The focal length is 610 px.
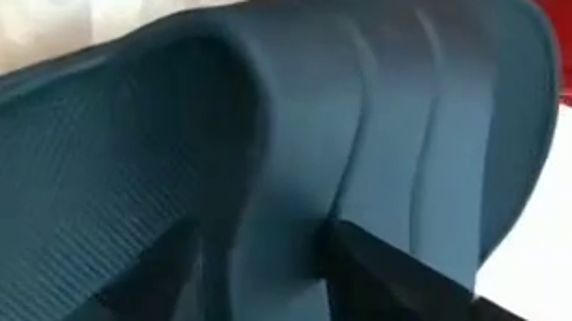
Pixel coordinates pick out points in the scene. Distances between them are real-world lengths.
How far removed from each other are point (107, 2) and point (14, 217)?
0.169 feet

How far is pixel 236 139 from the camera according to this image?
0.13m

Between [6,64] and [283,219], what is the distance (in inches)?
2.67

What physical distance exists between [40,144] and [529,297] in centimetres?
18.4

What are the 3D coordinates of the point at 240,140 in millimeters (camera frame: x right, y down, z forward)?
(-10, -4, 128)

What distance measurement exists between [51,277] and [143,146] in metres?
0.03

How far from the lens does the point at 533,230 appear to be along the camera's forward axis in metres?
0.22

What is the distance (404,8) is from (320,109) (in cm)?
3.8

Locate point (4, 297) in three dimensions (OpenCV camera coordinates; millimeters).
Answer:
(-59, 29, 120)

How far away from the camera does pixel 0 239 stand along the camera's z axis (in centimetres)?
11.7

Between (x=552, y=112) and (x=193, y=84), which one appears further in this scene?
(x=552, y=112)

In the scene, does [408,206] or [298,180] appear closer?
[298,180]

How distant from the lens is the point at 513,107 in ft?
0.57

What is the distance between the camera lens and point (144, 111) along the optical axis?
0.419 feet

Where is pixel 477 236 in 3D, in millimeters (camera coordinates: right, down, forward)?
(44, 17, 149)

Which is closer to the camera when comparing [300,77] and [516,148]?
[300,77]

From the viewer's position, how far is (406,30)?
0.408 feet

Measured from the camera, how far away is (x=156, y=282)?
0.08 metres

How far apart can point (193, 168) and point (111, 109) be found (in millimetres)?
22

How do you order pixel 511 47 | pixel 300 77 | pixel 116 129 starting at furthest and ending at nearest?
1. pixel 511 47
2. pixel 116 129
3. pixel 300 77

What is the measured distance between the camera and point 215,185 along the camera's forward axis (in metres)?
0.13

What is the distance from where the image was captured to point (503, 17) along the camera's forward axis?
0.16 metres

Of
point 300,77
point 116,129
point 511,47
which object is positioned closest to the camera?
point 300,77
